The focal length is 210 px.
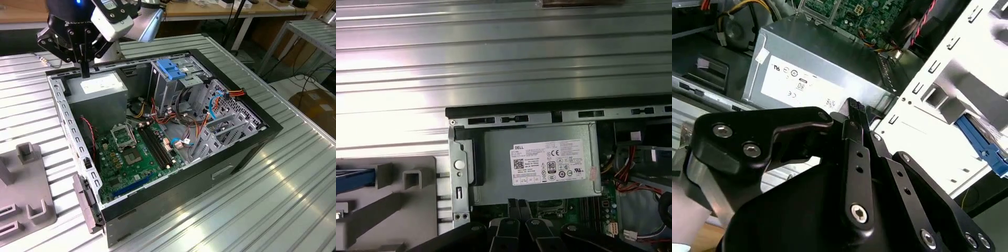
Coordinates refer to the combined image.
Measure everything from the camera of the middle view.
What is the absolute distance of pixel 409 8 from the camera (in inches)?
15.14

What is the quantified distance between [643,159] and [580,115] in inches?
9.40

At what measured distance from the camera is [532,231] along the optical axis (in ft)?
0.340

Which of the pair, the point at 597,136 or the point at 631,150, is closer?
the point at 597,136

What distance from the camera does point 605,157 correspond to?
31.5cm

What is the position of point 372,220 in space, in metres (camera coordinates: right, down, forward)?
(-0.174, 0.121, 0.271)

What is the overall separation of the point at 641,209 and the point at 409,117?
0.450m

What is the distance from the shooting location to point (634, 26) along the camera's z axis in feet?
1.289

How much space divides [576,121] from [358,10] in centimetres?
43.8

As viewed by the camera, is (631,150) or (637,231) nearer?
(631,150)

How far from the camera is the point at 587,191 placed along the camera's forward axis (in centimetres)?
21.7

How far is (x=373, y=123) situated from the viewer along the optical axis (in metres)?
0.371

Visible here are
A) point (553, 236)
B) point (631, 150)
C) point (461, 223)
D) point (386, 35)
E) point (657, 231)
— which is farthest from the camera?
point (386, 35)

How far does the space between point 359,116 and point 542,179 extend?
0.347m

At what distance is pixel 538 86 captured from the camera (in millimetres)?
382

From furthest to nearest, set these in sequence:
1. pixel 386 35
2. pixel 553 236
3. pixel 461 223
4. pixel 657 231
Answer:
1. pixel 386 35
2. pixel 657 231
3. pixel 461 223
4. pixel 553 236

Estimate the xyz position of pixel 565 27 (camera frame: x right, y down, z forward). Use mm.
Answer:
(116, -190, 389)

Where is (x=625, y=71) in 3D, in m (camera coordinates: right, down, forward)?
(0.228, -0.108, 0.388)

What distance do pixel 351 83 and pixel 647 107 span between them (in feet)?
1.514

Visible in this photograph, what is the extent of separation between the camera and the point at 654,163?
1.206 ft

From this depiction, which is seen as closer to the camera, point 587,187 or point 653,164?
point 587,187

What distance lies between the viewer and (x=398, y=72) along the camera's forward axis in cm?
37.8

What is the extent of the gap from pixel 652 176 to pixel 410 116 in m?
0.420
